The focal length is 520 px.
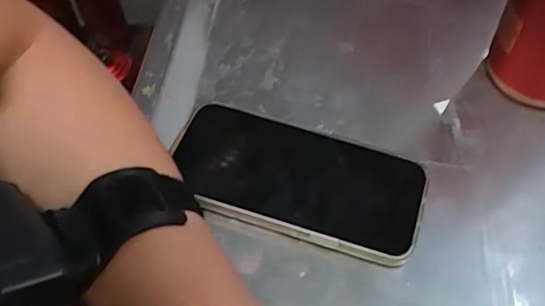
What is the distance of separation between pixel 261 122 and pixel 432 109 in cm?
12.7

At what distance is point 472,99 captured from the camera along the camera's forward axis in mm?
382

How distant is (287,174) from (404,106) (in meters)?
0.117

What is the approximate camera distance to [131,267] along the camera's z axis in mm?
221

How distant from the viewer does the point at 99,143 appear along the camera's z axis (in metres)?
0.273

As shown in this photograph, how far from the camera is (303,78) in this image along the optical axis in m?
0.389

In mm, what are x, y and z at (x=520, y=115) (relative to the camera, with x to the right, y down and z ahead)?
(181, -27, 373)

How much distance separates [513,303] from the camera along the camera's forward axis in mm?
289

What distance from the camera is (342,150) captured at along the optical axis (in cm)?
33.8

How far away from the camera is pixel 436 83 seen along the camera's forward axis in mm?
395

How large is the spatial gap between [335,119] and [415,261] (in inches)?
4.61

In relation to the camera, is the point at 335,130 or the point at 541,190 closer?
the point at 335,130

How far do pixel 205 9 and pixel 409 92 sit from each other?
17.2 centimetres

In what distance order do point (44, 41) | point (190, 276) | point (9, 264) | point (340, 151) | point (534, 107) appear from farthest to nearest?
point (534, 107) → point (340, 151) → point (44, 41) → point (190, 276) → point (9, 264)

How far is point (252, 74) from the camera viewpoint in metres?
0.387

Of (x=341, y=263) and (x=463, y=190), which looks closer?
(x=341, y=263)

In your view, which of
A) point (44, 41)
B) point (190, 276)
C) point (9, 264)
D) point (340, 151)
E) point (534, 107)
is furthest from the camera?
point (534, 107)

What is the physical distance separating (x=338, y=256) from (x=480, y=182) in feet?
0.402

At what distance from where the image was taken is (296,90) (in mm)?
380

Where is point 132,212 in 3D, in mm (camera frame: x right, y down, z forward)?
(-61, 26, 231)

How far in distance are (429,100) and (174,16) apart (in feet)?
0.648

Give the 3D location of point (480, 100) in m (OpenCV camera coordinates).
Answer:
(0.154, -0.039, 0.382)
